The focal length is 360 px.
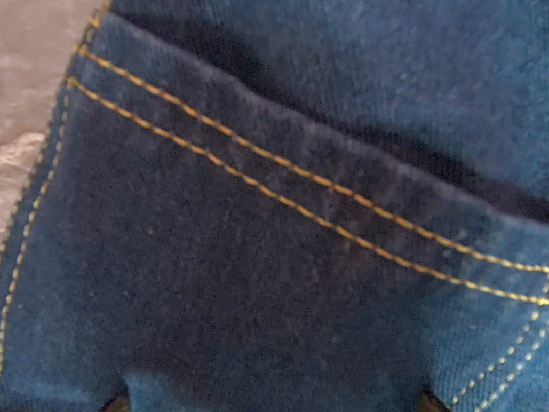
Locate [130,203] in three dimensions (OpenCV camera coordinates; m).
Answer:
(-0.036, -0.001, 0.089)

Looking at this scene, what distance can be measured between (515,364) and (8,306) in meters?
0.133

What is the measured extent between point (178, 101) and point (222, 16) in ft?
0.069

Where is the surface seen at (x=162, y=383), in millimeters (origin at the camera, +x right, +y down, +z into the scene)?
(-29, 44, 94)

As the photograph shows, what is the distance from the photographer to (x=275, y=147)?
88 mm

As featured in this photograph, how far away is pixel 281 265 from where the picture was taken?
0.091 meters

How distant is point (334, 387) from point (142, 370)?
5.0 cm

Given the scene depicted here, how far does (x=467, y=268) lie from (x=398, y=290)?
17 mm

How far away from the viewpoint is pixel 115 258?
91 millimetres

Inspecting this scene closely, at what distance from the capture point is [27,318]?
0.094 metres

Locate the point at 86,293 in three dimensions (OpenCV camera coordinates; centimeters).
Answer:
(-4.8, 2.1, 9.2)

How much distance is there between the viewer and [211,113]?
0.287 feet

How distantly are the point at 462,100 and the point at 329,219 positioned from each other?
0.040 meters

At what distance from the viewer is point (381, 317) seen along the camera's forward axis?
91 millimetres

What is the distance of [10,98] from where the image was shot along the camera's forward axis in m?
0.088

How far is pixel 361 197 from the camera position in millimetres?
89

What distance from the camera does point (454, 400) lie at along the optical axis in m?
0.094

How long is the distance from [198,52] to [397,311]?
0.077 m
